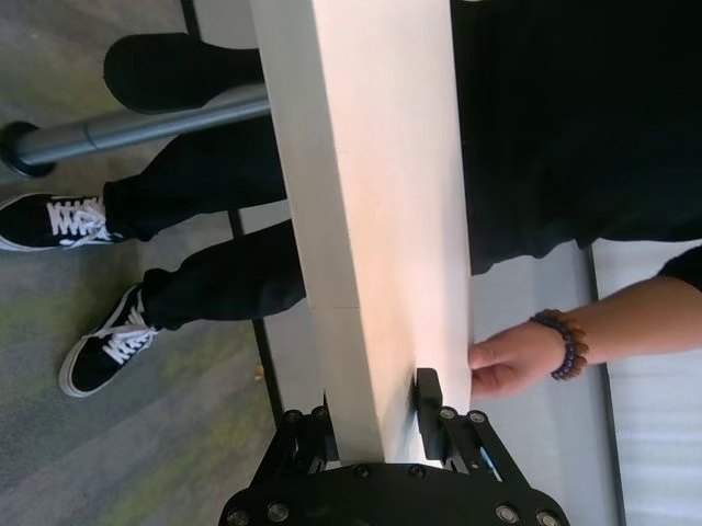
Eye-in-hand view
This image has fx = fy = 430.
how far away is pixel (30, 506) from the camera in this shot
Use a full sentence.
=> The distance from the camera to pixel (30, 506) comes out to 74.4 cm.
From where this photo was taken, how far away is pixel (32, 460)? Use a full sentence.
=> The distance between the lens and pixel (32, 460) is 75.4 cm.
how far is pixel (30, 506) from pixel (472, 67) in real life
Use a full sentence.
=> A string stretched from pixel (472, 67) to pixel (30, 506) would measure 97.5 cm.
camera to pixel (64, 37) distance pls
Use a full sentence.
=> The image puts pixel (64, 37) at a depth of 91.3 cm.
